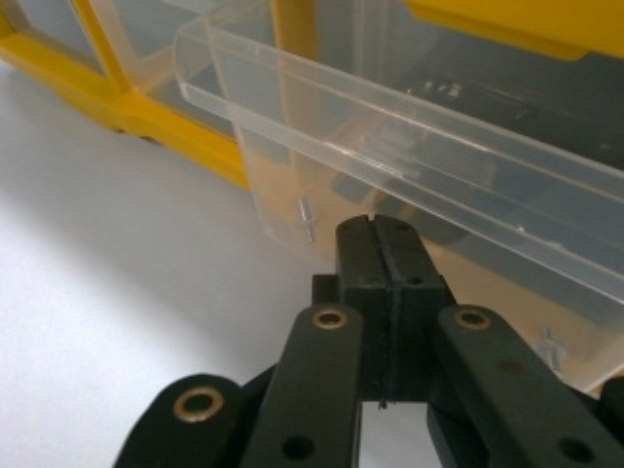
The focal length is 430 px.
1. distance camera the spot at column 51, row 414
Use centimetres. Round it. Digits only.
15
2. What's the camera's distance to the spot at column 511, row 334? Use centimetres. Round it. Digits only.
7
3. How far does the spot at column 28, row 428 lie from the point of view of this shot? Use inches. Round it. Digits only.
6
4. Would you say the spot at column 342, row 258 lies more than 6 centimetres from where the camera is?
yes
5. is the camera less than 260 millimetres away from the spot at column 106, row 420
yes
